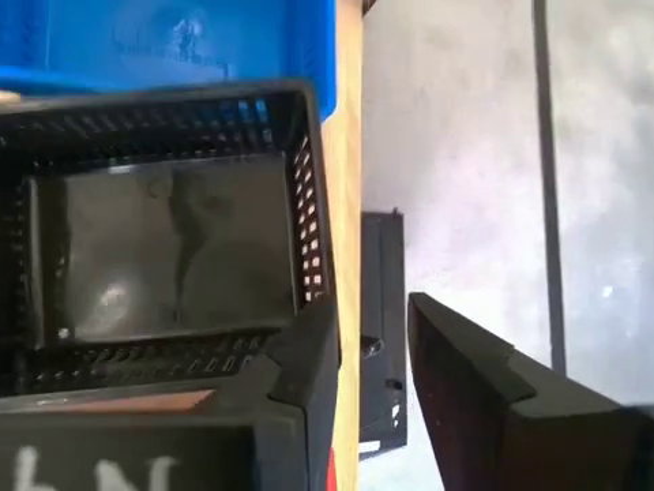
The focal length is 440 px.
[request] How far are the fingers' ends from the top blue basket near (40, 47), in centimetres?
[reply] approx 21.0cm
